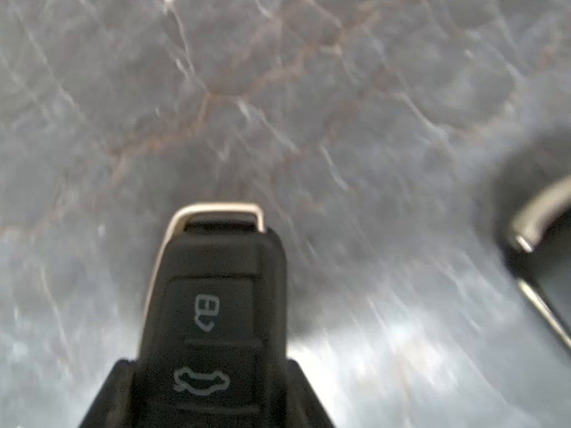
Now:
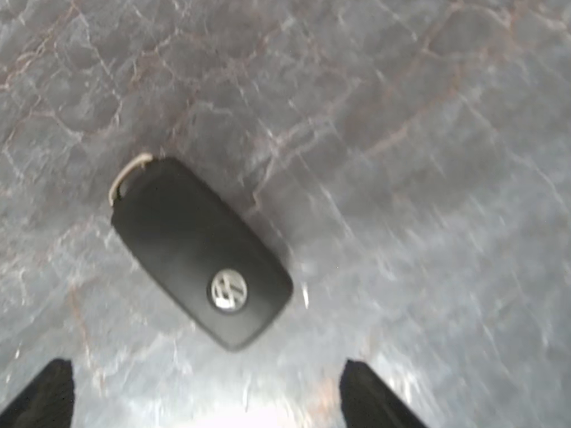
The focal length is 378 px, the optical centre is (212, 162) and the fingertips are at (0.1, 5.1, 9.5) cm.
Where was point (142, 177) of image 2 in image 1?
out of view
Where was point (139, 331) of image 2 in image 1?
[487, 405]
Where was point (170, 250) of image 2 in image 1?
out of view
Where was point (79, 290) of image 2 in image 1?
[409, 346]
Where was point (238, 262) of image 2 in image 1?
out of view
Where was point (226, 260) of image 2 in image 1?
out of view
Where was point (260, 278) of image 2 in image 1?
out of view
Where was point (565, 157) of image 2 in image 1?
out of view
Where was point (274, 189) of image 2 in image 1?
out of view
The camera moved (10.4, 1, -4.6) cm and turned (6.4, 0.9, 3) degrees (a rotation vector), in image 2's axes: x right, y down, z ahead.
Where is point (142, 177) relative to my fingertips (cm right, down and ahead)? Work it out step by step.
Same point in image 1: out of view, so can't triangulate
Depth ~ 12.6 cm
Right of the camera = (x - centre x) * depth / focal length = (142 - 212) * 12.6 / 378 = -2.3 cm
Down from the camera = (y - centre y) * depth / focal length = (177 - 162) * 12.6 / 378 = 0.5 cm
From the fingertips = (right, down, depth) - fingertips = (-2.3, 0.5, 12.6) - (0.1, 5.1, 9.5) = (-2.4, -4.6, 3.1) cm
Between the fingers? no
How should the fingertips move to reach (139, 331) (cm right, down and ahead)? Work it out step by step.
Same point in image 1: (487, 405)
Lens distortion: small
With the camera's turn undone = (487, 405) rotated by (-6.4, -0.9, -3) degrees = (514, 450)
Shift in x = 514 - 139 = 375 px
Pixels from centre = 514 - 212 = 302 px
Depth = (focal length * move right - pixels from centre * move ahead) / shift = (378 * 10.4 - 302 * (-4.6)) / 375 = (3931.2 - (-1389.2)) / 375 = 5320.4 / 375 = 14.2 cm
Right of the camera ~ -2.7 cm
Down from the camera ~ 5.9 cm
From the fingertips = (right, down, depth) - fingertips = (-2.7, 5.9, 14.2) - (0.1, 5.1, 9.5) = (-2.8, 0.8, 4.7) cm
Between the fingers? no
